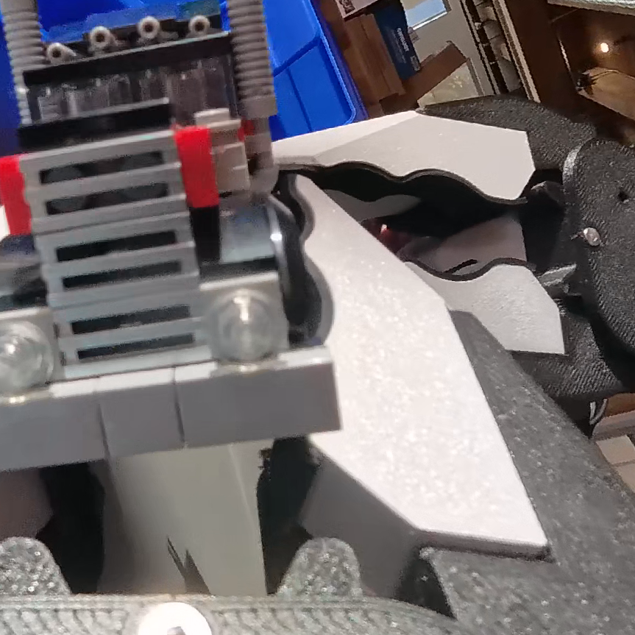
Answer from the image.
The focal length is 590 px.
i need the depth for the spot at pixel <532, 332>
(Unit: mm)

189 millimeters

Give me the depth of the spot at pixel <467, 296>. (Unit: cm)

17.9 centimeters

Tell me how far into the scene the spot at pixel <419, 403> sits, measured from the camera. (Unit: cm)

8.4 centimeters

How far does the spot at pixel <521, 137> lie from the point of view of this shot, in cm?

20.0 centimeters

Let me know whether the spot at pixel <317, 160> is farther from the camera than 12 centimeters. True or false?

true

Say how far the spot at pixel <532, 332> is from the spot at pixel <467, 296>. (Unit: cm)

2.3 centimeters

